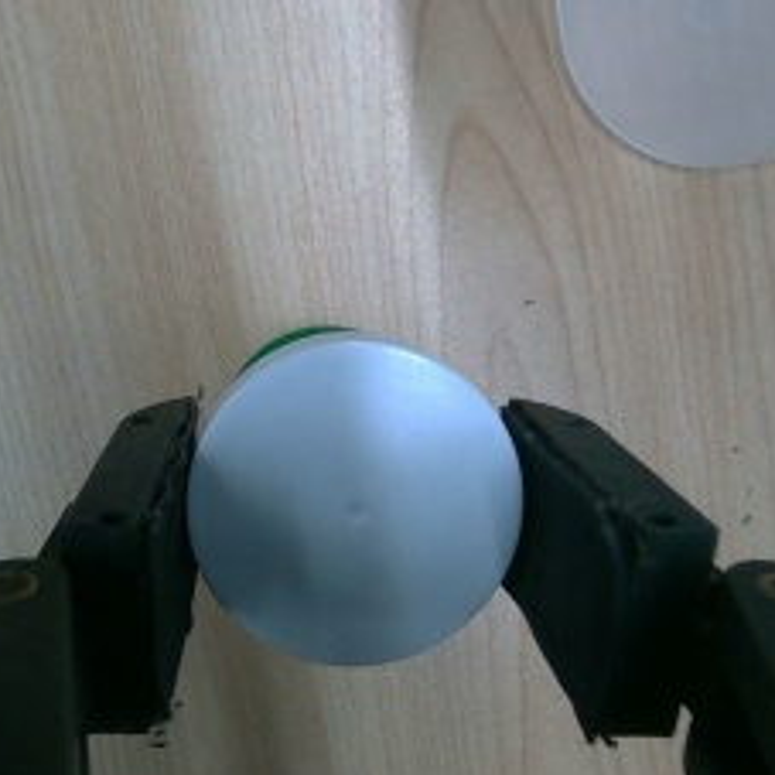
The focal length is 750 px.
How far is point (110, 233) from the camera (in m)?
0.14
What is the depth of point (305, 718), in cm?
14.8
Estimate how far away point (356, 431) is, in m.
0.08
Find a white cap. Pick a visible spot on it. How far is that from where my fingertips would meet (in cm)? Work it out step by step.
Where the fingertips would meet: at (344, 452), depth ≈ 11.2 cm
White cap: at (349, 513), depth ≈ 8.4 cm
Forward = object depth - fingertip depth = 8.4 - 11.2 = -2.8 cm
Right of the fingertips ≈ -0.2 cm
Down from the fingertips ≈ 0.5 cm
Total distance = √(forward² + right² + down²) = √((-2.8)² + (-0.2)² + 0.5²) = 2.9 cm
